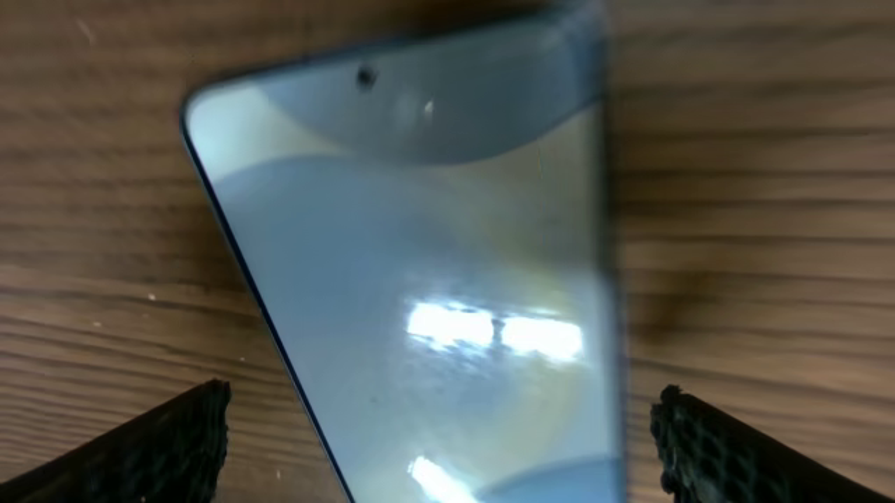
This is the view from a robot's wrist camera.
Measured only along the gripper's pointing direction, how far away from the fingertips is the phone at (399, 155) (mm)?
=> 21 mm
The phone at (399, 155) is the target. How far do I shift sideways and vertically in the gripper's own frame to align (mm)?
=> left: 9 mm and up: 49 mm
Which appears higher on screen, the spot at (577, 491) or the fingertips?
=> the fingertips
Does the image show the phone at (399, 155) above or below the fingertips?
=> above
